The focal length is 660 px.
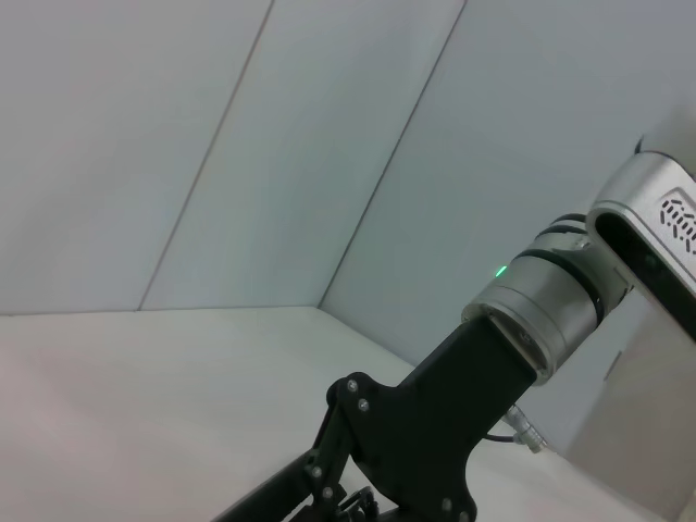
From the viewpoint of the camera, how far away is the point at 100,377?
0.492m

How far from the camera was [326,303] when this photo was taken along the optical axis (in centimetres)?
98.4

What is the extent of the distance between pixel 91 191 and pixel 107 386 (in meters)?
0.151

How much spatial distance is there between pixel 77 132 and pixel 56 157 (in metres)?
0.024

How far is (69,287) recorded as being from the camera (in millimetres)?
549

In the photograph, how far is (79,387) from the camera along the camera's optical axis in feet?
1.532

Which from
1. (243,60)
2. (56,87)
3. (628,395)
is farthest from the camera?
(628,395)

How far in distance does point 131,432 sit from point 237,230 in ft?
1.015

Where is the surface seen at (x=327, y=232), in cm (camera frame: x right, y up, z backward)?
(-1.8, 4.4, -89.9)

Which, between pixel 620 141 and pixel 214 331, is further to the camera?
pixel 620 141

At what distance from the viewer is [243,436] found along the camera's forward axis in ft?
1.675

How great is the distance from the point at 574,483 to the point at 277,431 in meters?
0.420

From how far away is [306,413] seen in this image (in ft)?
1.995

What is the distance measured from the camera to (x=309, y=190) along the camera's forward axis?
2.631 ft

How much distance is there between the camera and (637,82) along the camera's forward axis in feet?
2.744

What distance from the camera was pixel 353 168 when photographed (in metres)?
0.871

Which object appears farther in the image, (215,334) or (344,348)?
(344,348)

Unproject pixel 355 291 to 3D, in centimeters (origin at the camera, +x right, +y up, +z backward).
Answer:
(2.1, -4.1, -96.9)

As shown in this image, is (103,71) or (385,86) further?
(385,86)

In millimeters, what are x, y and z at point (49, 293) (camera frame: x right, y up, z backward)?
(-233, -23, -534)

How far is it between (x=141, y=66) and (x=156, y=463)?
0.287 metres

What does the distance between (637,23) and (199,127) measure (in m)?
0.585

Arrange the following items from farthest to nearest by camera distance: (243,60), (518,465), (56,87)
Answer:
(518,465) > (243,60) > (56,87)
